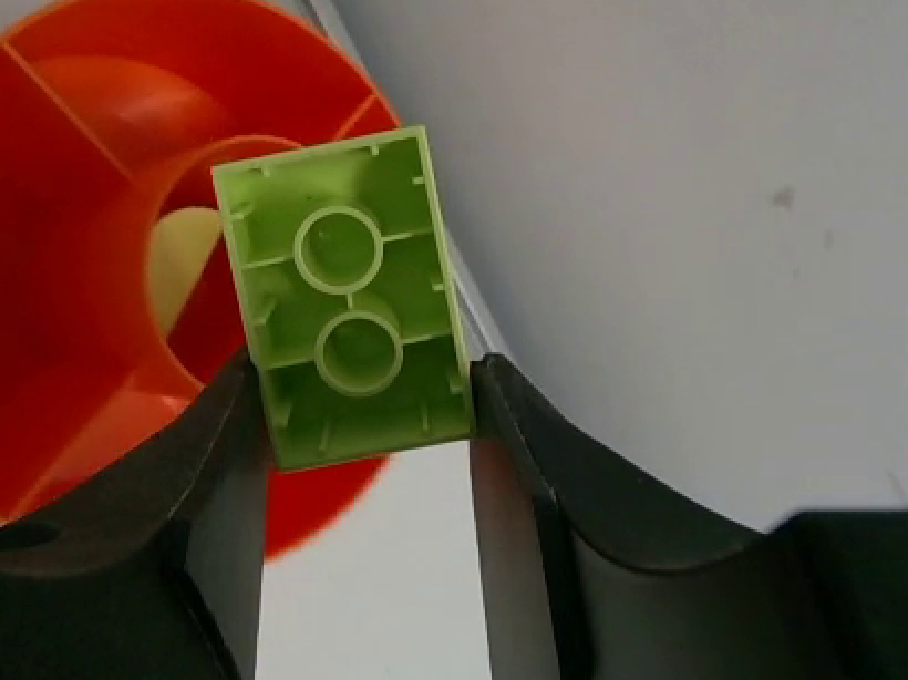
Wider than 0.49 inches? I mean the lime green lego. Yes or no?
yes

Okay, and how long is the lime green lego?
Looks like 1.8 inches.

